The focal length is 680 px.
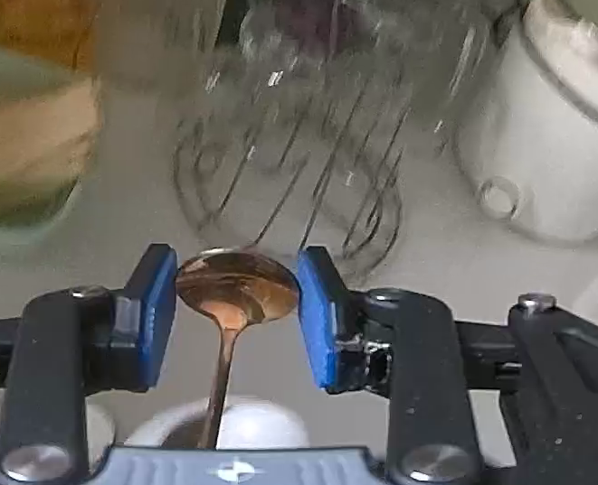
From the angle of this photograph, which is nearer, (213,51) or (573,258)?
(213,51)

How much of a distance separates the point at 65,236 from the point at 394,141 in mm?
279

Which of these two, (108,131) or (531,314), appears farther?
(108,131)

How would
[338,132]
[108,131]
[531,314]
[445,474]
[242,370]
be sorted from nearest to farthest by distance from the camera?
[445,474]
[531,314]
[242,370]
[108,131]
[338,132]

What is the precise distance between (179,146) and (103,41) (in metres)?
0.098

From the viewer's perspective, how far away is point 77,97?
0.352 metres

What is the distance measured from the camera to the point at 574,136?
456 millimetres

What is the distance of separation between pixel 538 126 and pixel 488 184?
6.4 centimetres

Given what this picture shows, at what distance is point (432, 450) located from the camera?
68 millimetres

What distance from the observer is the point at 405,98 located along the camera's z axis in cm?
47.0

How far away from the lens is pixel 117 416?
352 mm

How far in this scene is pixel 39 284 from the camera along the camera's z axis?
1.251ft

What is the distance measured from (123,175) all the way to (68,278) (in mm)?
93

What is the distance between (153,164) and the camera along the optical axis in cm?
46.2

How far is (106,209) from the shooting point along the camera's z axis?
42.8 centimetres

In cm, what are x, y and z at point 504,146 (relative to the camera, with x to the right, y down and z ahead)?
(15.9, -6.9, 50.5)

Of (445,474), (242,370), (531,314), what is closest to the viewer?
(445,474)

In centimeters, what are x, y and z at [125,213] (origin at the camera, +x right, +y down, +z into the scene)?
(-11.2, -1.7, 43.1)

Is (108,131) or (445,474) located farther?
(108,131)

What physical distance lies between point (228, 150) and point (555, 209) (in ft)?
0.849

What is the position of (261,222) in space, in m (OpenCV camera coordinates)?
(-0.025, -0.014, 0.461)

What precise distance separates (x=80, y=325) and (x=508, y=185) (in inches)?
17.81

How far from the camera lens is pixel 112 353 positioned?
107mm
